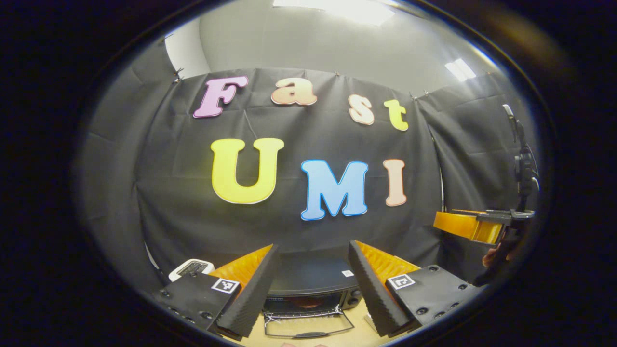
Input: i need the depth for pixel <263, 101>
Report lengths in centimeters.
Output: 71.0 centimeters
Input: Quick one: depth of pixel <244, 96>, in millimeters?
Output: 690 millimeters
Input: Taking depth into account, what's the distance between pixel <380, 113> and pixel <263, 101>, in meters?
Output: 0.728 meters
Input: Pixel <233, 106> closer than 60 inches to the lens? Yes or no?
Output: yes
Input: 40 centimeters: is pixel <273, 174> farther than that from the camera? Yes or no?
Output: yes
